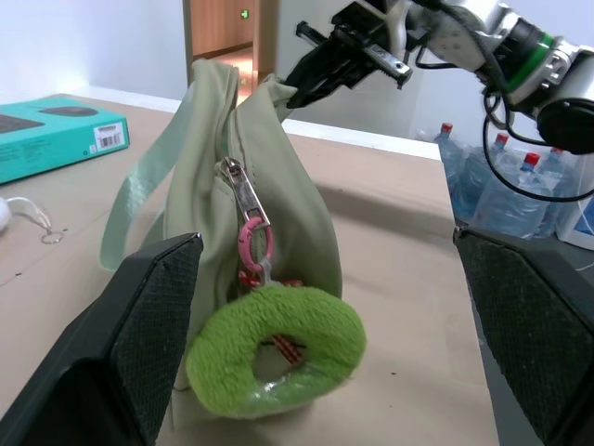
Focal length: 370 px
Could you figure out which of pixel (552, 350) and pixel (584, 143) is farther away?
pixel (584, 143)
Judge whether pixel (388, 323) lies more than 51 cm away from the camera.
no
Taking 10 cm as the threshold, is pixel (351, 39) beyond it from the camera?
yes
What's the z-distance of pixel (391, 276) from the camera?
roughly 35.5 cm
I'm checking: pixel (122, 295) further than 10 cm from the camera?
no
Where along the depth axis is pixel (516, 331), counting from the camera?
roughly 7.6 cm
